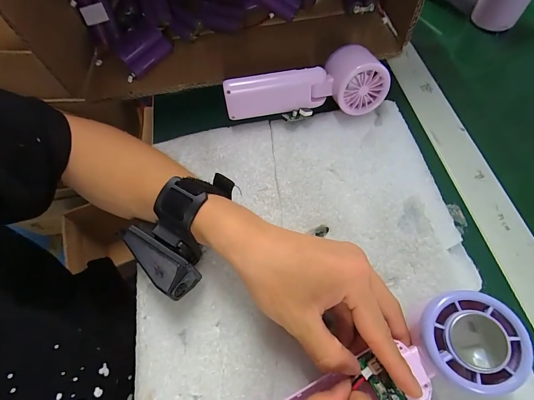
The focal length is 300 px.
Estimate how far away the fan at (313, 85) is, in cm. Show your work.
Edge pixels: (227, 115), (387, 69)
Real span ≈ 17.7 cm
Span in pixels = √((387 − 227)² + (115 − 69)²) = 166 px
Depth = focal length × real span ÷ span in pixels = 300 × 17.7 ÷ 166 = 32.0 cm
